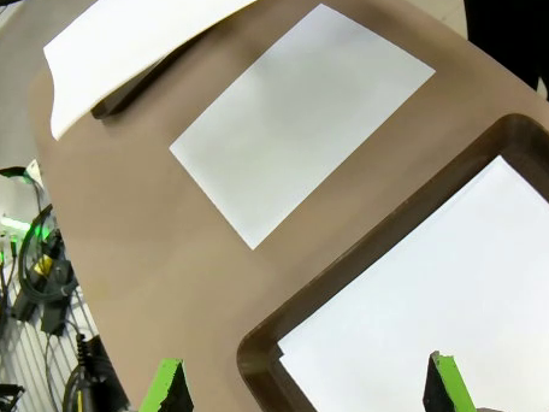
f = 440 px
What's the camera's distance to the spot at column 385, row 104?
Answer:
It's 18.8 in away.
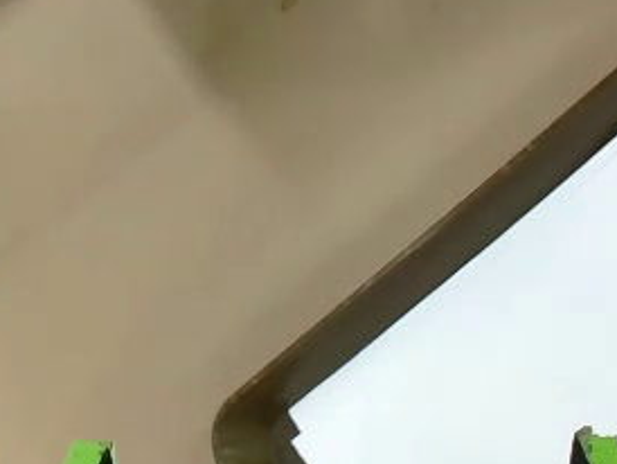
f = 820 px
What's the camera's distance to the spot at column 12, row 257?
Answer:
It's 21.7 in away.
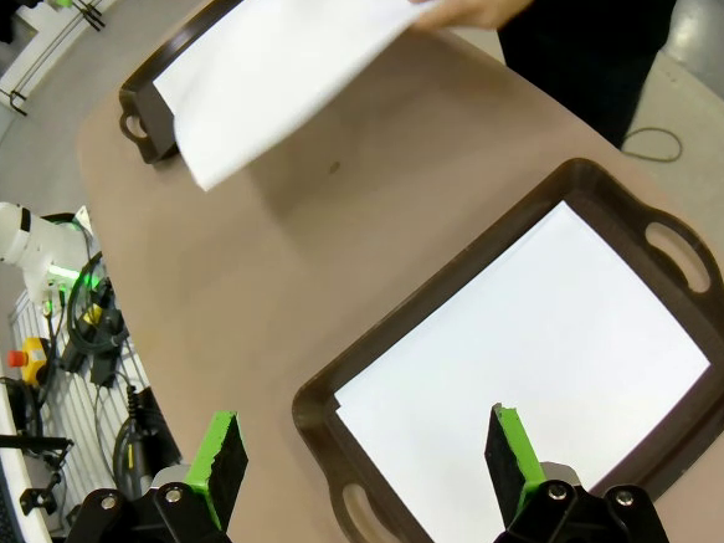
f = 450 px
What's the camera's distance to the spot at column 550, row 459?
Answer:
It's 13.7 in away.
